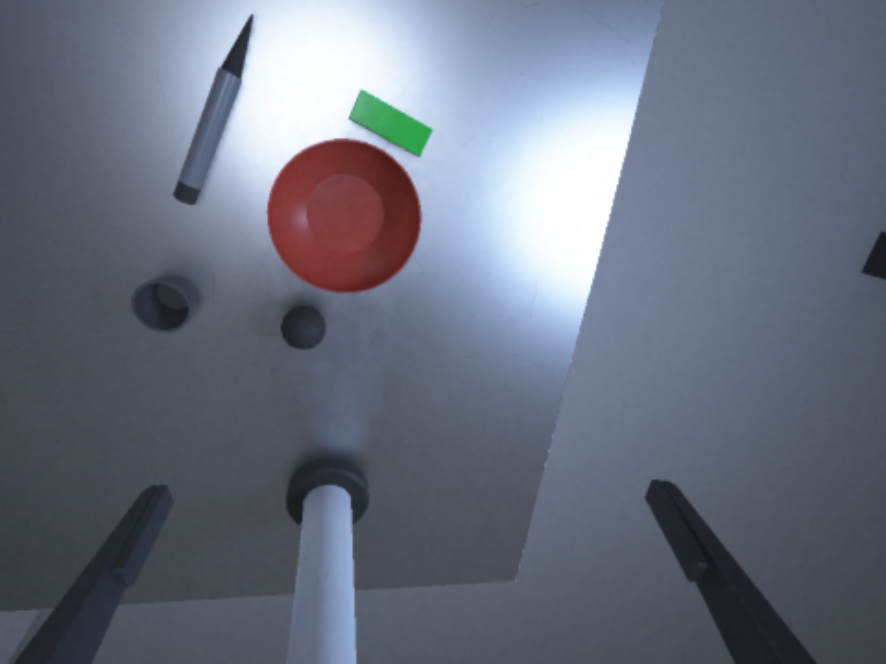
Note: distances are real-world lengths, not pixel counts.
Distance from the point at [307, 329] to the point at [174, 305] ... 0.123 m
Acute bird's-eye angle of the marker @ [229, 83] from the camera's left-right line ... 59 degrees
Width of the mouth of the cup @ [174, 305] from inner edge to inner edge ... 0.041 m
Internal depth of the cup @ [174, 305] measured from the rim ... 0.034 m
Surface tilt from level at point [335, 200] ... 0 degrees
